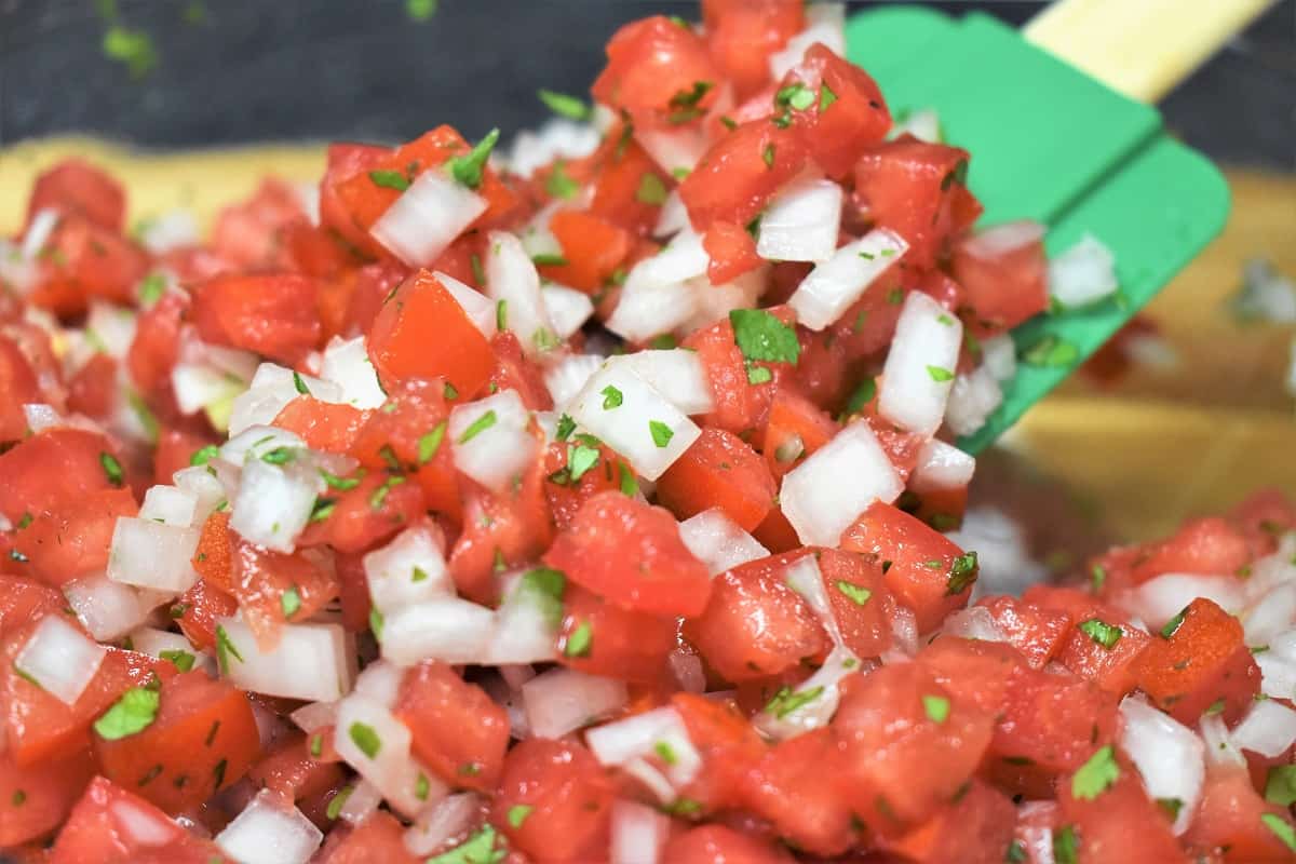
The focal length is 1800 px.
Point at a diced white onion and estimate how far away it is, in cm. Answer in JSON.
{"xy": [920, 365], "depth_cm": 17.3}
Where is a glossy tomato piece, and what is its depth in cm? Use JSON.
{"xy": [631, 557], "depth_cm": 14.6}
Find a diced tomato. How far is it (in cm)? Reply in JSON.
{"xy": [905, 745], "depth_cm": 14.1}
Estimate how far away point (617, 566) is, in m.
0.146
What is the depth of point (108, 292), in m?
0.220
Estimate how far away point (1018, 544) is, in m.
0.224
